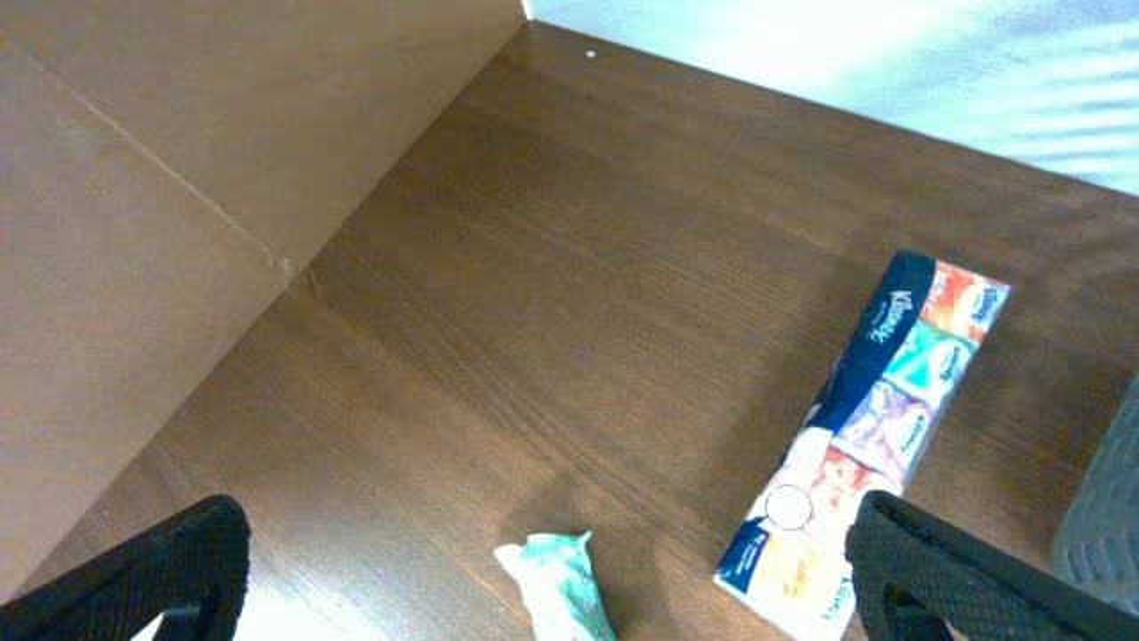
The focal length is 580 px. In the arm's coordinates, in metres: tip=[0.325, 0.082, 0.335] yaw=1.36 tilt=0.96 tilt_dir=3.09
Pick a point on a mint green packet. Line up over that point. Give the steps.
Mint green packet: pixel (547, 563)
Where the gripper would land: (675, 601)
Error right in the picture ≈ -0.078 m
Error up in the picture ≈ 0.021 m
Picture right, in the arm's axes = (cos(yaw), sin(yaw)) = (cos(1.36), sin(1.36)) = (0.209, 0.978)
Picture up, in the arm's axes = (-sin(yaw), cos(yaw)) = (-0.978, 0.209)
Move = error right × picture right + error up × picture up = -0.078 × (0.209, 0.978) + 0.021 × (-0.978, 0.209) = (-0.037, -0.072) m
Goal = tip + move = (0.325, 0.082) + (-0.037, -0.072) = (0.288, 0.010) m
Distance to move = √((-0.037)² + (-0.072)²) = 0.081 m
Already lined up (within 0.02 m)? 0.081 ≥ 0.02, so no
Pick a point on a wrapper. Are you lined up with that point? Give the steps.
Wrapper: pixel (856, 451)
Where the gripper would land: (675, 601)
Error right in the picture ≈ 0.121 m
Error up in the picture ≈ 0.082 m
Picture right, in the arm's axes = (cos(yaw), sin(yaw)) = (cos(1.36), sin(1.36)) = (0.209, 0.978)
Picture up, in the arm's axes = (-sin(yaw), cos(yaw)) = (-0.978, 0.209)
Move = error right × picture right + error up × picture up = 0.121 × (0.209, 0.978) + 0.082 × (-0.978, 0.209) = (-0.055, 0.135) m
Goal = tip + move = (0.325, 0.082) + (-0.055, 0.135) = (0.270, 0.217) m
Distance to move = √((-0.055)² + 0.135²) = 0.146 m
Lined up (within 0.02 m)? 0.146 ≥ 0.02, so no
